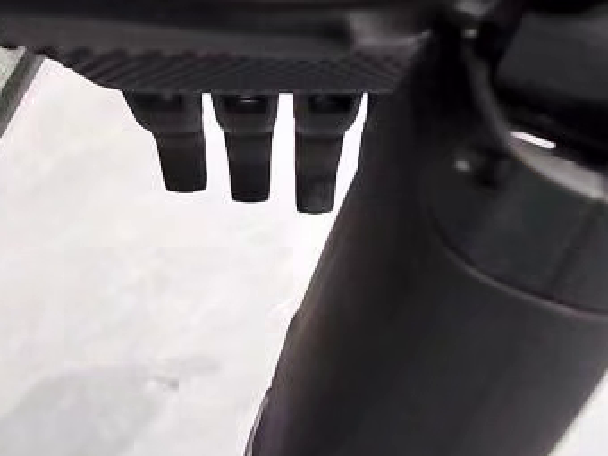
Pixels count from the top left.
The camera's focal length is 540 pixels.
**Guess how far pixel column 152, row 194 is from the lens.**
22.5 inches.

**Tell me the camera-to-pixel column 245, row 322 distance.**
It's roughly 17.0 inches from the lens.

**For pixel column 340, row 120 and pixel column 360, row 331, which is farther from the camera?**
That would be pixel column 340, row 120.

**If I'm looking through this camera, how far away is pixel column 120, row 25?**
Looks like 2.2 inches.

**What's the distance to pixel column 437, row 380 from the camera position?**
Close to 2.2 inches.

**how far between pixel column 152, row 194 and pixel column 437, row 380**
About 21.4 inches.

